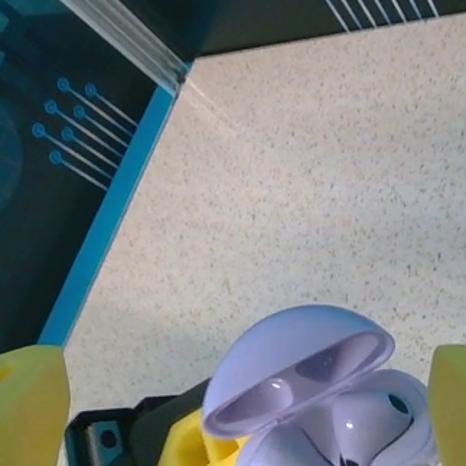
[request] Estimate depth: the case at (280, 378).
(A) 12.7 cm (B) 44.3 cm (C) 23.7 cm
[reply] (A) 12.7 cm
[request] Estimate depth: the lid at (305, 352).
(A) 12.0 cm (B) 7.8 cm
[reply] (A) 12.0 cm
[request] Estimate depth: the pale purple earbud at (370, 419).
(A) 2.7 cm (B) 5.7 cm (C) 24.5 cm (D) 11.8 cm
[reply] (D) 11.8 cm
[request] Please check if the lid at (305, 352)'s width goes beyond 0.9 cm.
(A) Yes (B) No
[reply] (A) Yes
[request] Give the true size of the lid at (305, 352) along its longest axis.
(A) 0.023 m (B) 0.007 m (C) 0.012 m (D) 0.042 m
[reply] (D) 0.042 m
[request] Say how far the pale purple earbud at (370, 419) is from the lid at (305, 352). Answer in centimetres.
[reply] 1.9 cm.
